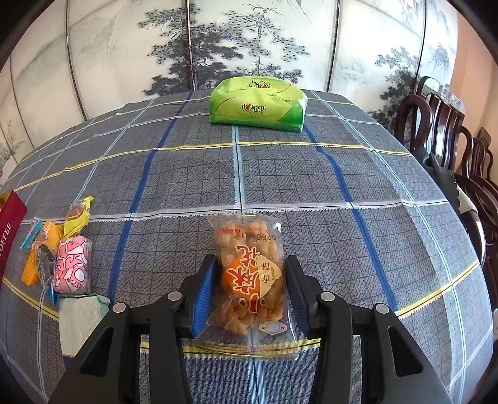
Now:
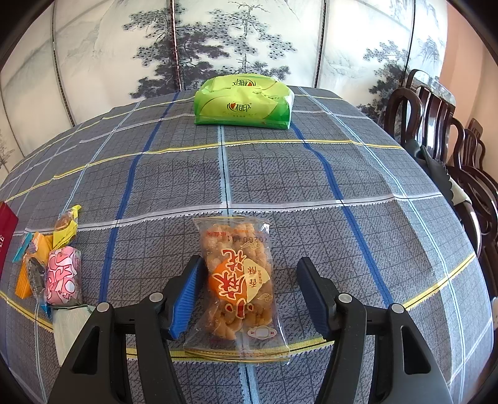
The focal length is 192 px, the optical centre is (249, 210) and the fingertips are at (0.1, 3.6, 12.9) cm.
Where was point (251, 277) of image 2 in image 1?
[264, 272]
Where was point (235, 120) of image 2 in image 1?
[250, 120]
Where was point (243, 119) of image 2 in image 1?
[257, 120]
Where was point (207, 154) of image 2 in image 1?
[222, 153]
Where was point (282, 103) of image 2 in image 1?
[296, 106]
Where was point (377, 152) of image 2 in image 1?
[386, 158]
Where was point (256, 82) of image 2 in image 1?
[270, 84]
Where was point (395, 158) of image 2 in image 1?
[404, 164]
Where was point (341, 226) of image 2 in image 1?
[350, 227]
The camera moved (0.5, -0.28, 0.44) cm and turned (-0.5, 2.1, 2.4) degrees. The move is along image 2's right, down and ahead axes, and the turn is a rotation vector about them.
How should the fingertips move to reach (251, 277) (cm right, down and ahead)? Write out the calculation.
In image 1: (264, 272)
Lens distortion: small
With the camera's turn undone = (264, 272) rotated by (0.5, -2.1, -2.4) degrees = (259, 269)
Disparity in x = 259 - 251 = 8 px, too small to triangulate
Depth by eye ≈ 10.1 cm
Right of the camera = (x - centre x) * depth / focal length = (251 - 249) * 10.1 / 192 = 0.1 cm
Down from the camera = (y - centre y) * depth / focal length = (277 - 210) * 10.1 / 192 = 3.5 cm
From the fingertips = (right, down, depth) - fingertips = (0.1, 3.5, 10.1) - (0.1, 3.6, 12.9) = (0.0, -0.1, -2.8) cm
Is that point where the fingertips would close? maybe
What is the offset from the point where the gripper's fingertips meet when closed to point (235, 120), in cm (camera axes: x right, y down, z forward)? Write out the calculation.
In image 1: (250, 120)
Lens distortion: small
With the camera's turn undone = (250, 120) rotated by (0.5, -2.1, -2.4) degrees = (239, 118)
Disparity in x = 239 - 235 = 4 px, too small to triangulate
Depth by eye ≈ 23.5 cm
Right of the camera ≈ -1.9 cm
Down from the camera ≈ -12.1 cm
From the fingertips = (right, down, depth) - fingertips = (-1.9, -12.1, 23.5) - (0.1, 3.6, 12.9) = (-2.0, -15.7, 10.6) cm
Is that point where the fingertips would close? no
